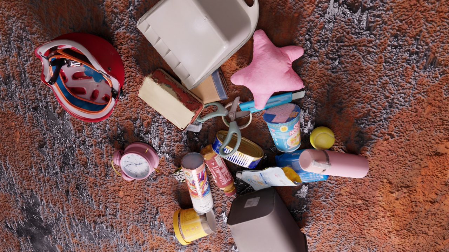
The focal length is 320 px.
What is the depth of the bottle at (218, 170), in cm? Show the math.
Edges: (205, 146), (232, 195)
Actual size across the view ≈ 17.3 cm
Size in pixels = √((232 - 205)² + (195 - 146)²) = 56 px
Distance = focal length · actual size / size in pixels = 320 · 17.3 / 56 = 98.9 cm
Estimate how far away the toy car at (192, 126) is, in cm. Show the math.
Edges: (184, 128), (201, 128)
Actual size across the view ≈ 5.0 cm
Size in pixels = 201 - 184 = 17 px
Distance = focal length · actual size / size in pixels = 320 · 5.0 / 17 = 94.1 cm
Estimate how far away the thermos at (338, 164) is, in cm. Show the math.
Edges: (298, 158), (369, 168)
Actual size across the view ≈ 18.7 cm
Size in pixels = √((369 - 298)² + (168 - 158)²) = 72 px
Distance = focal length · actual size / size in pixels = 320 · 18.7 / 72 = 83.1 cm
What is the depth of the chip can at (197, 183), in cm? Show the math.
Edges: (190, 152), (205, 213)
Actual size across the view ≈ 19.3 cm
Size in pixels = √((205 - 190)² + (213 - 152)²) = 63 px
Distance = focal length · actual size / size in pixels = 320 · 19.3 / 63 = 98.0 cm
